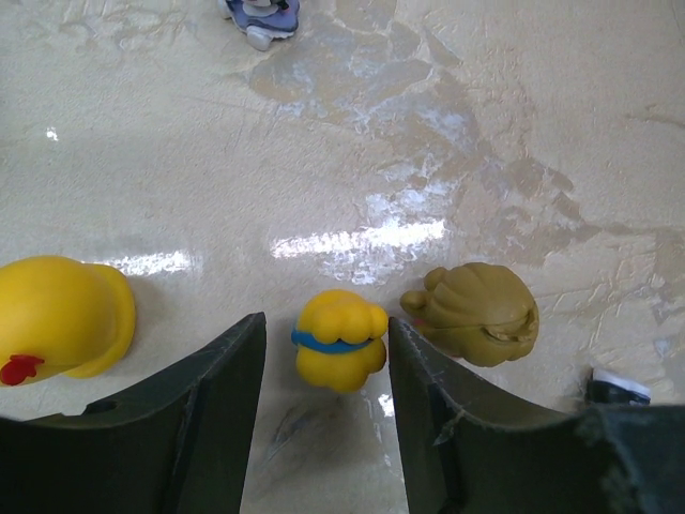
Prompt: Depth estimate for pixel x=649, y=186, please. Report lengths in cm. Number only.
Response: 20.3

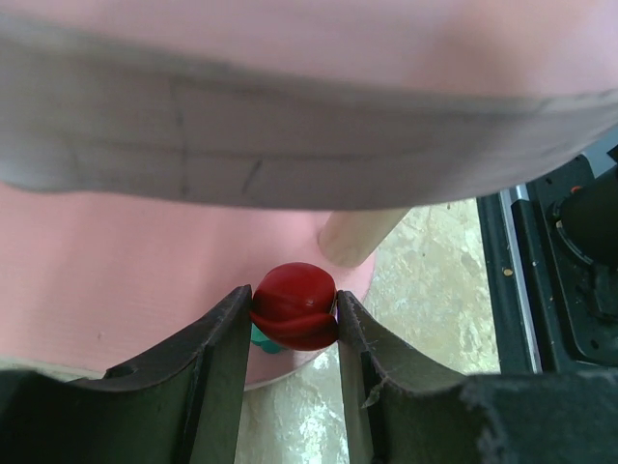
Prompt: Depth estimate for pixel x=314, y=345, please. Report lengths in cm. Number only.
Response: 13.6

